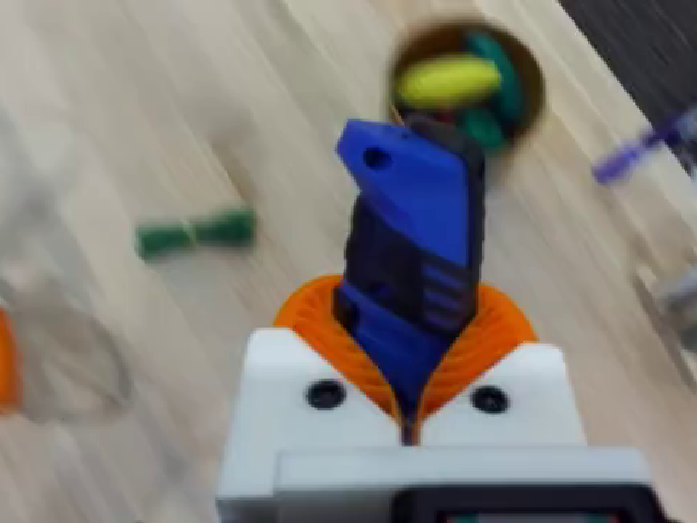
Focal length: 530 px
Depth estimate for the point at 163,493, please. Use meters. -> 0.435 m
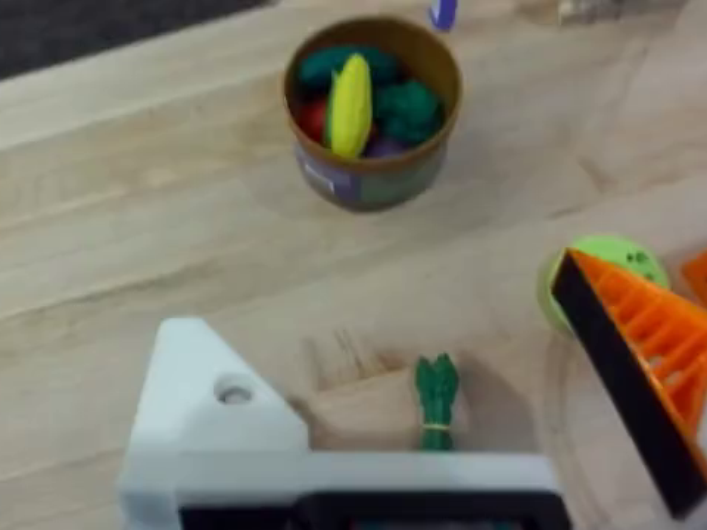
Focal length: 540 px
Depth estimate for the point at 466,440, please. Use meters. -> 0.427 m
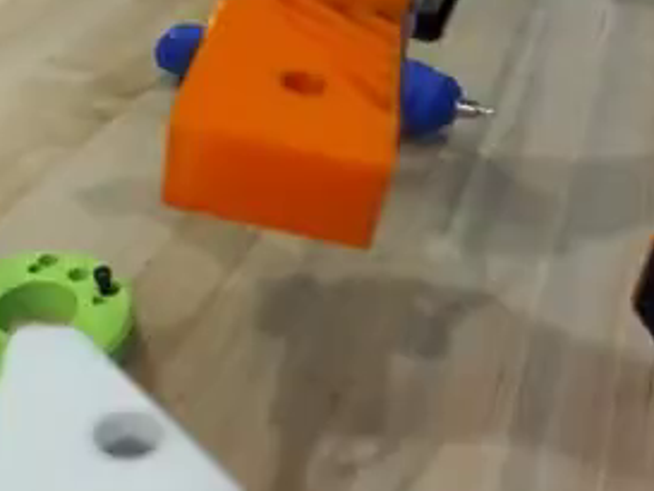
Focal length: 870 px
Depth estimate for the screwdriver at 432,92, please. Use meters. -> 0.532 m
